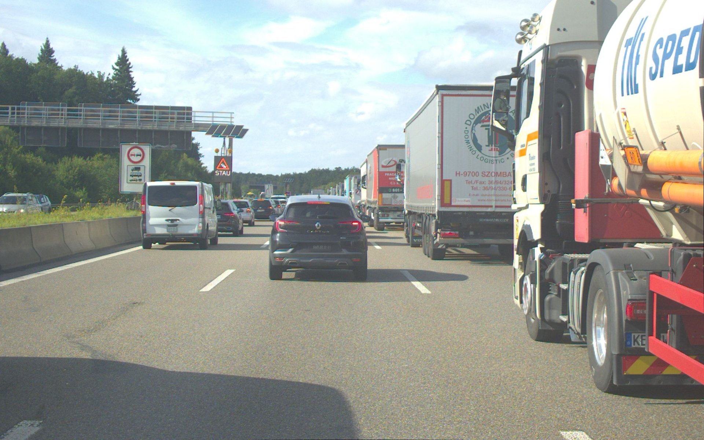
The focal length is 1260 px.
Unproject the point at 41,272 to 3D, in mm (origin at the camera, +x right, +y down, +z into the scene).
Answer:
(-5956, 1096, 24275)

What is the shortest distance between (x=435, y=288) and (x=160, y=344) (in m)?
8.58

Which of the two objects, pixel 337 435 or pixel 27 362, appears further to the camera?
pixel 27 362

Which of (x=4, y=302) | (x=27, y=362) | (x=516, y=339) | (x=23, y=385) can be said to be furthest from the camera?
(x=4, y=302)

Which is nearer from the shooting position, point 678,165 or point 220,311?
point 678,165

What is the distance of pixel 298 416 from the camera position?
8699 mm

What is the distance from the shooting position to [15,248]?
87.4 ft

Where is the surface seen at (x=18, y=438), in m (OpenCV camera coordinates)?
(-2.09, 1.40, 7.94)

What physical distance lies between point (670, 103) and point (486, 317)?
755cm

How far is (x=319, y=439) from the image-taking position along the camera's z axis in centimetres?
795

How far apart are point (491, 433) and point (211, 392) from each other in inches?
102

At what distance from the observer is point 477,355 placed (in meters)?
12.0

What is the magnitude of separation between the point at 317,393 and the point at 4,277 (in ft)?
47.8

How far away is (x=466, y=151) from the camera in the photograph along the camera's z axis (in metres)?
27.9

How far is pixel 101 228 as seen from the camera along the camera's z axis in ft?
119

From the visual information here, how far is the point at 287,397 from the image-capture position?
373 inches

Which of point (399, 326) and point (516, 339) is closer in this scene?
point (516, 339)

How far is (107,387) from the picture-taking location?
9.96 metres

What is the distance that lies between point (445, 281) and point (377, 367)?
38.2 feet

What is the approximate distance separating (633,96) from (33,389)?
5249 millimetres

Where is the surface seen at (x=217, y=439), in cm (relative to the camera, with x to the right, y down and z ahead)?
(-82, 139, 785)

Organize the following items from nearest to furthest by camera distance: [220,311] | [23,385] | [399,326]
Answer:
[23,385] → [399,326] → [220,311]

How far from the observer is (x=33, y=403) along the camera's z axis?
30.5ft
